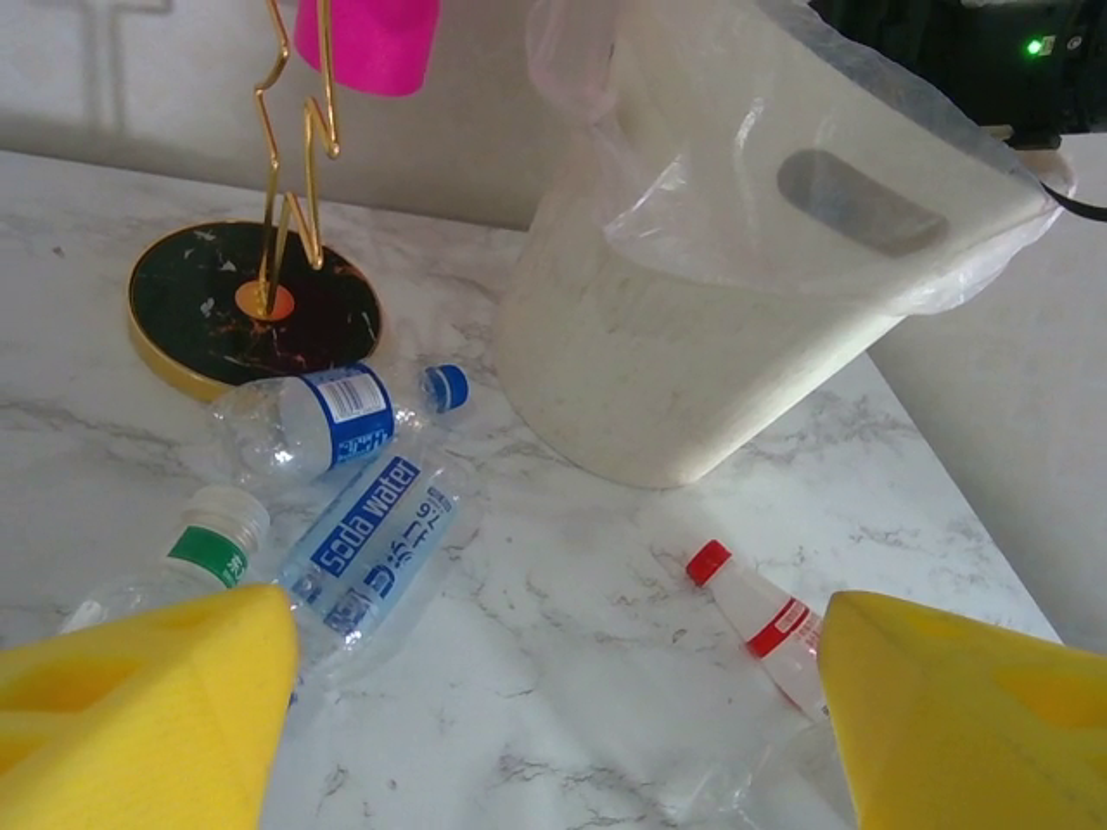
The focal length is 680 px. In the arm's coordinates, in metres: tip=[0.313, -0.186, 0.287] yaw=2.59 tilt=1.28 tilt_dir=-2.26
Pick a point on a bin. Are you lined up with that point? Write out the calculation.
Bin: at (692, 346)
Going straight down, the gripper lands: below the image
Offset right in the image ≈ 0.139 m
Offset up in the image ≈ 0.243 m
Image right, in the arm's axes = (cos(yaw), sin(yaw)) = (cos(2.59), sin(2.59)) = (-0.852, 0.524)
Image up, in the arm's axes = (-sin(yaw), cos(yaw)) = (-0.524, -0.852)
Move = offset right · image right + offset up · image up = 0.139 · (-0.852, 0.524) + 0.243 · (-0.524, -0.852) = (-0.246, -0.134) m
New position = tip + move = (0.313, -0.186) + (-0.246, -0.134) = (0.067, -0.320) m
Length of the move = √((-0.246)² + (-0.134)²) = 0.280 m
Lined up (within 0.02 m)? 0.280 ≥ 0.02, so no
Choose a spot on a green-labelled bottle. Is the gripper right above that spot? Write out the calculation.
Green-labelled bottle: at (210, 542)
Going straight down, the gripper lands: below the image
Offset right in the image ≈ -0.071 m
Offset up in the image ≈ 0.117 m
Image right, in the arm's axes = (cos(yaw), sin(yaw)) = (cos(2.59), sin(2.59)) = (-0.852, 0.524)
Image up, in the arm's axes = (-sin(yaw), cos(yaw)) = (-0.524, -0.852)
Move = offset right · image right + offset up · image up = -0.071 · (-0.852, 0.524) + 0.117 · (-0.524, -0.852) = (-0.001, -0.137) m
New position = tip + move = (0.313, -0.186) + (-0.001, -0.137) = (0.312, -0.323) m
Length of the move = √((-0.001)² + (-0.137)²) = 0.137 m
Lined up (within 0.02 m)? 0.137 ≥ 0.02, so no
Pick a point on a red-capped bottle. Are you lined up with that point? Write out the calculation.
Red-capped bottle: at (761, 612)
Going straight down, the gripper lands: below the image
Offset right in the image ≈ 0.254 m
Offset up in the image ≈ 0.155 m
Image right, in the arm's axes = (cos(yaw), sin(yaw)) = (cos(2.59), sin(2.59)) = (-0.852, 0.524)
Image up, in the arm's axes = (-sin(yaw), cos(yaw)) = (-0.524, -0.852)
Move = offset right · image right + offset up · image up = 0.254 · (-0.852, 0.524) + 0.155 · (-0.524, -0.852) = (-0.298, 0.001) m
New position = tip + move = (0.313, -0.186) + (-0.298, 0.001) = (0.015, -0.185) m
Length of the move = √((-0.298)² + 0.001²) = 0.298 m
Lined up (within 0.02 m)? 0.298 ≥ 0.02, so no
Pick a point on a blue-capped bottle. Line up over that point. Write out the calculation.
Blue-capped bottle: at (320, 421)
Going straight down, the gripper lands: below the image
Offset right in the image ≈ -0.040 m
Offset up in the image ≈ 0.194 m
Image right, in the arm's axes = (cos(yaw), sin(yaw)) = (cos(2.59), sin(2.59)) = (-0.852, 0.524)
Image up, in the arm's axes = (-sin(yaw), cos(yaw)) = (-0.524, -0.852)
Move = offset right · image right + offset up · image up = -0.040 · (-0.852, 0.524) + 0.194 · (-0.524, -0.852) = (-0.068, -0.186) m
New position = tip + move = (0.313, -0.186) + (-0.068, -0.186) = (0.245, -0.372) m
Length of the move = √((-0.068)² + (-0.186)²) = 0.198 m
Already lined up (within 0.02 m)? 0.198 ≥ 0.02, so no
